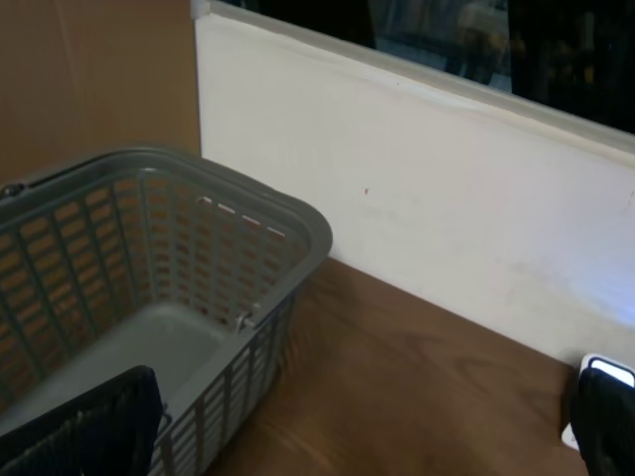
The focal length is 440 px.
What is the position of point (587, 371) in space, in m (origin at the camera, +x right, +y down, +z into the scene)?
(0.379, 0.187, 0.568)

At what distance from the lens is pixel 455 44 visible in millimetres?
571

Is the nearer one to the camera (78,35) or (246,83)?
(78,35)

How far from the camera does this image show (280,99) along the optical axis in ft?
2.310

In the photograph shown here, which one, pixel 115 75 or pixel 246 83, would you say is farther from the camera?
pixel 246 83

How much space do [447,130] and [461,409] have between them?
1.325ft

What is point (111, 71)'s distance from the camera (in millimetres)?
600

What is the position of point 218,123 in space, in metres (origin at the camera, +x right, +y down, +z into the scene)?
(-0.173, -0.203, 0.794)

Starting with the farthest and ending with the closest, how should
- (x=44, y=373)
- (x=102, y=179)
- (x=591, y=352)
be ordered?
1. (x=591, y=352)
2. (x=44, y=373)
3. (x=102, y=179)

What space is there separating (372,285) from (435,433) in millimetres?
286

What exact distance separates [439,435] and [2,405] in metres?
0.524

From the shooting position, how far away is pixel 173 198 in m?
0.563

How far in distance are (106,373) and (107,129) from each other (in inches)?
12.95

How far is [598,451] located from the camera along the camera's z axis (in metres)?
0.078

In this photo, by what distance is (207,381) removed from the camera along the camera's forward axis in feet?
1.053

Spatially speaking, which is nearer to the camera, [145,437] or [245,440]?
[145,437]

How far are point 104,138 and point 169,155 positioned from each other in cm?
15.7

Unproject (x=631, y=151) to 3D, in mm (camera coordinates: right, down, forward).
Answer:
(394, -109, 503)

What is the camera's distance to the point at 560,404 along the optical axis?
0.631m

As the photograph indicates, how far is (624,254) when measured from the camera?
55.8 centimetres

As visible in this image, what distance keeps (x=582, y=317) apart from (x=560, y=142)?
11.39 inches

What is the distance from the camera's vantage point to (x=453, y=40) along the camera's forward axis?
56.9 centimetres

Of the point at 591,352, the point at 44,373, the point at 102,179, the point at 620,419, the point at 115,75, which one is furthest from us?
the point at 591,352
